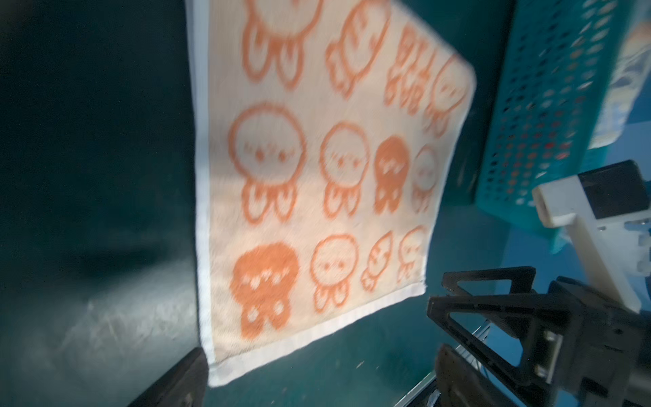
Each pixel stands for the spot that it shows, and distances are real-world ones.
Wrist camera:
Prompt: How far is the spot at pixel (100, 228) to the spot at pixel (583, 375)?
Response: 24.4cm.

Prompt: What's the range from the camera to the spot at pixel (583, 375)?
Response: 11.5cm.

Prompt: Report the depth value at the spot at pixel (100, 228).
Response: 10.3cm.

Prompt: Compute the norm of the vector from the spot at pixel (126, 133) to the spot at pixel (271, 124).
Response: 6.7cm.

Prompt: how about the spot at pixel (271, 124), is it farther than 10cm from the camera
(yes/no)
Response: Yes.

